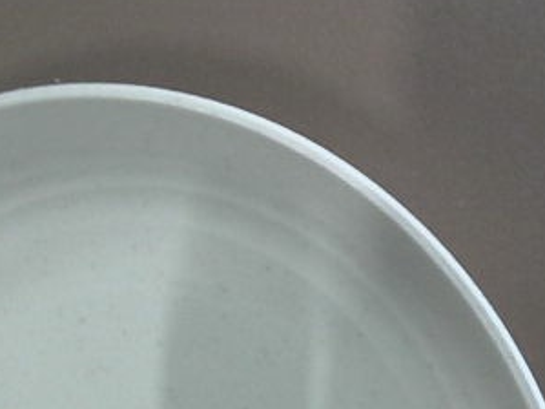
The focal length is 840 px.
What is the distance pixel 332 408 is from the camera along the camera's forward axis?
18.5cm

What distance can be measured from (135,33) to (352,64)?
54 mm

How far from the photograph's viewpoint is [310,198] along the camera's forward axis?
0.180 meters

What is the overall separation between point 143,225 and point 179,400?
0.131 feet

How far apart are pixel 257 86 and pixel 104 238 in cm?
4.9

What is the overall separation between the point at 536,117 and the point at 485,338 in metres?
0.050

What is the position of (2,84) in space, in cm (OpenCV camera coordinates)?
(-6.6, -3.0, 21.9)

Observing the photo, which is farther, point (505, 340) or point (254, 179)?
point (254, 179)

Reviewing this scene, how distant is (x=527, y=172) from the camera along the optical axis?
17.8cm

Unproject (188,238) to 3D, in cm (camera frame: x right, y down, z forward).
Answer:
(-1.8, 0.7, 19.5)

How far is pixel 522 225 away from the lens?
17.8 cm

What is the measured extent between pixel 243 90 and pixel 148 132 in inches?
1.01

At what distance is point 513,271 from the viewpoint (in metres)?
0.179

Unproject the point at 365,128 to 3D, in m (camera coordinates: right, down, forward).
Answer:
(0.021, -0.017, 0.190)

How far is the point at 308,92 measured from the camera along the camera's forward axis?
0.638 feet

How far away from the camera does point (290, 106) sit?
19.6 cm

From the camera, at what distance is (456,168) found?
7.21 inches

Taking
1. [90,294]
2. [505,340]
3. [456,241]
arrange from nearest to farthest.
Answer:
1. [505,340]
2. [456,241]
3. [90,294]

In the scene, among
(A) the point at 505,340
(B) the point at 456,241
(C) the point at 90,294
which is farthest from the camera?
(C) the point at 90,294

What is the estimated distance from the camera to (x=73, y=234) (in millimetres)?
204

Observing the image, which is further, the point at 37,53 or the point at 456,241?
the point at 37,53

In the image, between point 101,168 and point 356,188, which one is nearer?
point 356,188

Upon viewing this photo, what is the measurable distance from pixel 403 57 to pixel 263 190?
1.72 inches
